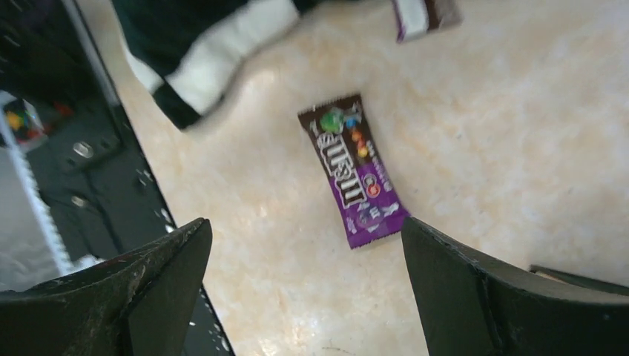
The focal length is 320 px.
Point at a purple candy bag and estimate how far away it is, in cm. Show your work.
Location: (334, 125)
Edge pixels: (328, 102), (382, 237)
Size in the image = √((382 - 328)² + (237 - 102)²) = 145 px
Physical size ≈ 13.6 cm
Depth = focal length × physical size / size in the image = 320 × 13.6 / 145 = 30.0 cm
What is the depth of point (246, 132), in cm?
32.4
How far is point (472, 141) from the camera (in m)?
0.307
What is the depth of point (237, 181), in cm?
32.3
